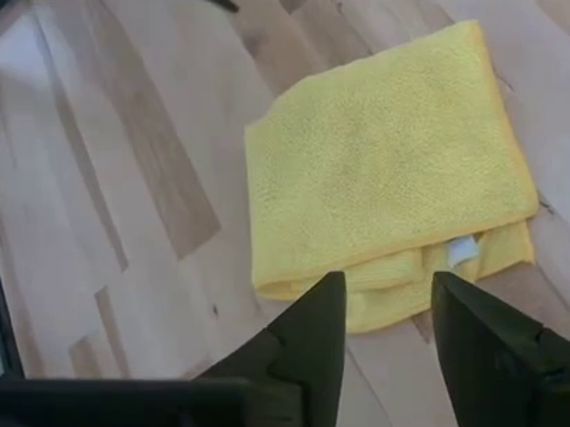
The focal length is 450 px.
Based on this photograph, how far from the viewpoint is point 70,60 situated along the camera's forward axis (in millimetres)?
477

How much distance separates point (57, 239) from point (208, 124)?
18.0 centimetres

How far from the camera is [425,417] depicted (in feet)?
0.828

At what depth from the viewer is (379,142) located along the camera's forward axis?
0.917 ft

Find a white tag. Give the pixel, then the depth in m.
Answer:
[461,248], 0.251 m

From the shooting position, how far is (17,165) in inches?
19.04

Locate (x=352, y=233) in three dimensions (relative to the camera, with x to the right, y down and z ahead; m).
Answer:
(0.042, 0.012, 0.272)

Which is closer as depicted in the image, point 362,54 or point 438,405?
point 438,405

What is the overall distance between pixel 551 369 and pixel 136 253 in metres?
0.362

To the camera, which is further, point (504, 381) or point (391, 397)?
point (391, 397)

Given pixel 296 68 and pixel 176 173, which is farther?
pixel 176 173

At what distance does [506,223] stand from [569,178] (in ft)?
0.148

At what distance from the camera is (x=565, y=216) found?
0.768 feet

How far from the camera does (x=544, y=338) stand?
66 mm

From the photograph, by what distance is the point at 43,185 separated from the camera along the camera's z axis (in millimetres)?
458

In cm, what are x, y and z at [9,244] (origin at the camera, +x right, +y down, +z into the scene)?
(-25.9, 3.0, 46.5)

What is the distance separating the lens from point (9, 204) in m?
0.477

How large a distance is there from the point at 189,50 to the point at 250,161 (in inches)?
5.55
